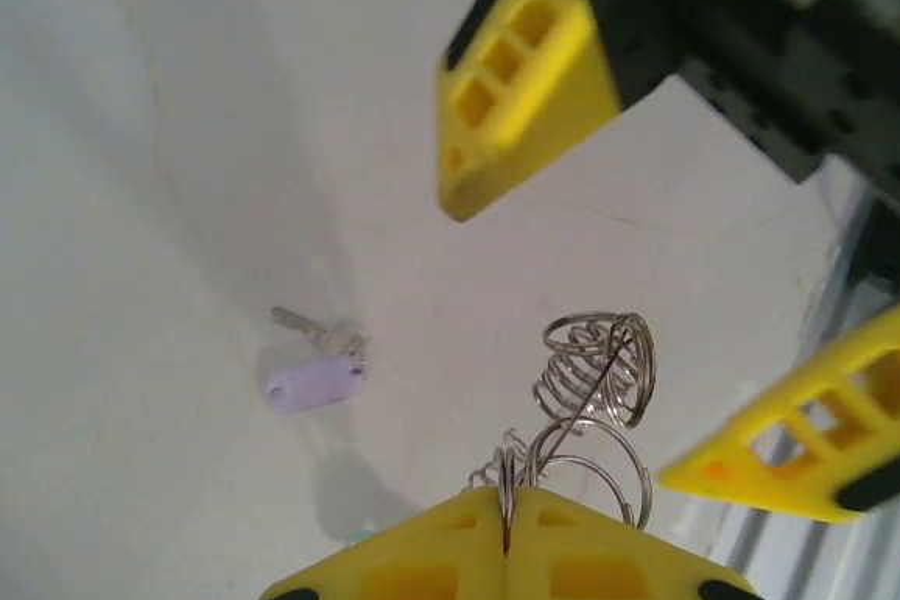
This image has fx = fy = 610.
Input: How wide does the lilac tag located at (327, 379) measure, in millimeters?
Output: about 23 mm
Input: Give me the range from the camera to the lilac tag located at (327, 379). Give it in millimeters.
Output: about 306 mm
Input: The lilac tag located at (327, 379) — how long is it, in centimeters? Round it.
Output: about 5 cm
